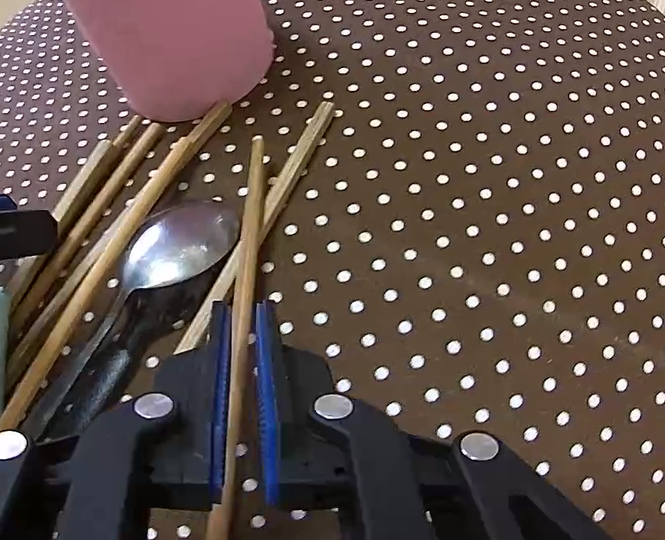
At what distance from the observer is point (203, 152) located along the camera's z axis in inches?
7.68

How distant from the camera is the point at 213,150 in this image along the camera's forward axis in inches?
7.68

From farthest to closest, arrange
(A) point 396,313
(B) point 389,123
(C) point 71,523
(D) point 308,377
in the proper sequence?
(B) point 389,123 > (A) point 396,313 > (D) point 308,377 > (C) point 71,523

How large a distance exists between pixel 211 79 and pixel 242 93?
2.1 cm

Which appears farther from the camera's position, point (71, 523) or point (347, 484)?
point (347, 484)

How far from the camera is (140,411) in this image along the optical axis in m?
0.078

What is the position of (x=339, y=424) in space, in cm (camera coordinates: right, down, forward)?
(0.2, 2.8, 8.2)

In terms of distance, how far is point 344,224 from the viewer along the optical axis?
7.04 inches

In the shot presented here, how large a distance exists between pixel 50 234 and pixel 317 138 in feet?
0.392

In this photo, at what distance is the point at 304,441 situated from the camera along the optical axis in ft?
0.268

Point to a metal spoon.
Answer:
[179, 241]

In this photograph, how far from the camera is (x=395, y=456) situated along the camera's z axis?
0.245 feet

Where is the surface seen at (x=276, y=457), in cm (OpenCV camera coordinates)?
(-0.8, 3.3, 7.7)

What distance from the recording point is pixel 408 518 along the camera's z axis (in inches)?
2.44

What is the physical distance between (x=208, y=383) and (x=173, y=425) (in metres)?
0.014

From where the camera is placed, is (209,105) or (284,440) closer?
(284,440)

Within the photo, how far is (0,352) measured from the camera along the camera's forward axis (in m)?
0.149
